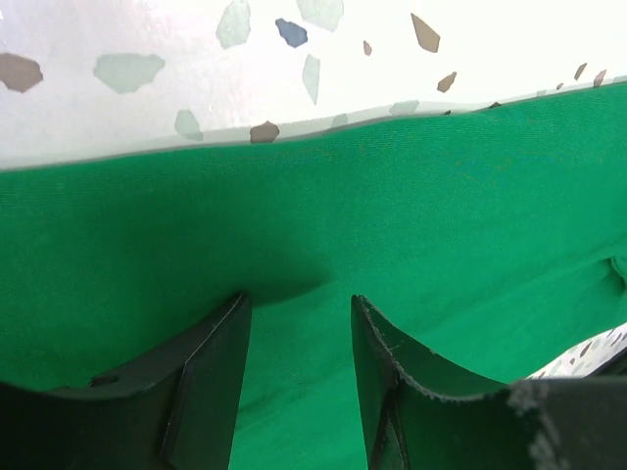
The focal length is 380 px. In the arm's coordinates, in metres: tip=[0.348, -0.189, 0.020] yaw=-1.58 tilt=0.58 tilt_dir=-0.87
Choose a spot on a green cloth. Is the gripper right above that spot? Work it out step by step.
Green cloth: at (477, 224)
Spot straight below the gripper: (289, 288)
Gap right in the image ≈ 0.104 m
Gap up in the image ≈ 0.008 m
Image right, in the arm's axes = (cos(yaw), sin(yaw)) = (cos(-1.58), sin(-1.58)) = (-0.009, -1.000)
Image up, in the arm's axes = (-sin(yaw), cos(yaw)) = (1.000, -0.009)
Move = gap right * image right + gap up * image up = 0.104 * (-0.009, -1.000) + 0.008 * (1.000, -0.009) = (0.007, -0.104) m
Goal = tip + move = (0.348, -0.189) + (0.007, -0.104) = (0.355, -0.293) m
Distance to move = sqrt(0.007^2 + (-0.104)^2) = 0.104 m
Lined up (within 0.02 m)? 0.104 >= 0.02, so no
